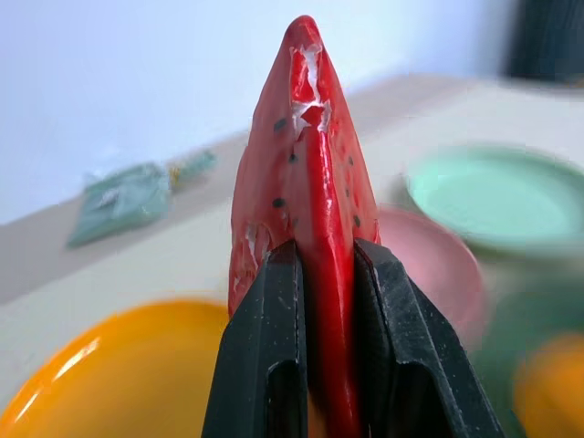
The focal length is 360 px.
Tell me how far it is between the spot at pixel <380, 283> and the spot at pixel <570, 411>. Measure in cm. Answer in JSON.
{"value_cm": 17.4}
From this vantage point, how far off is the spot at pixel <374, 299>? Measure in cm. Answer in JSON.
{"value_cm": 6.5}
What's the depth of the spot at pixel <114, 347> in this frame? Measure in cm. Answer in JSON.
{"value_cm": 29.6}
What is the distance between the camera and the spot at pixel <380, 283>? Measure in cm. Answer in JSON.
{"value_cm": 6.7}
